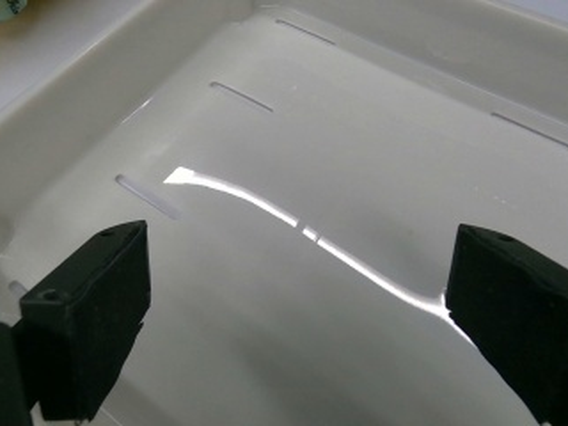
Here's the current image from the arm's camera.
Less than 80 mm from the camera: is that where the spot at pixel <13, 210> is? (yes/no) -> no
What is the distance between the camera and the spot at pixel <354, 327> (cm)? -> 13.5 cm
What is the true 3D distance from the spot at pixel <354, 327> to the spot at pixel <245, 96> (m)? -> 0.112 m
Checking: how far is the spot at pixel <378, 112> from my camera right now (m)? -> 0.177 m
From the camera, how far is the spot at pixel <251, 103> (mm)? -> 177 mm
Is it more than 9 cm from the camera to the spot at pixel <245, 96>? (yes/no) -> yes
